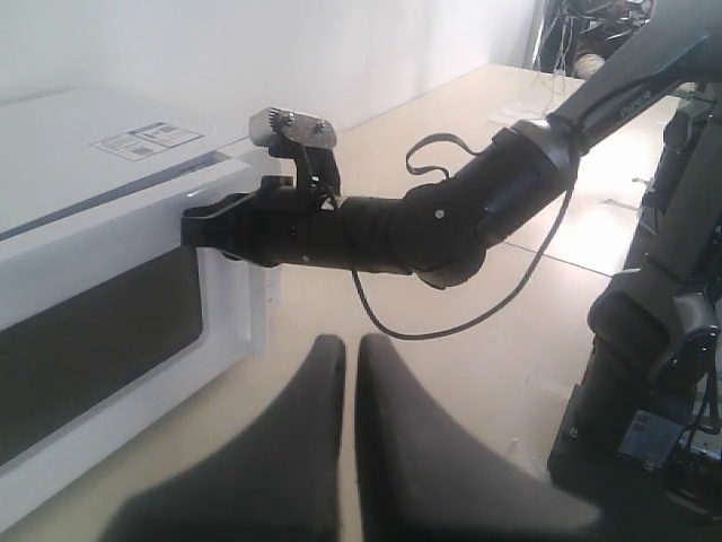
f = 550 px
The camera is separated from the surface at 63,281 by 40.3 cm.
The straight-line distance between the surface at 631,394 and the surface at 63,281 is 49.3 cm.
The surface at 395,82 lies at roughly 146.1 cm from the camera.
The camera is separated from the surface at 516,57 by 224.3 cm.
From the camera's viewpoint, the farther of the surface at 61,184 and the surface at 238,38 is the surface at 238,38.
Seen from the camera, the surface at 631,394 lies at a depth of 52.1 cm.
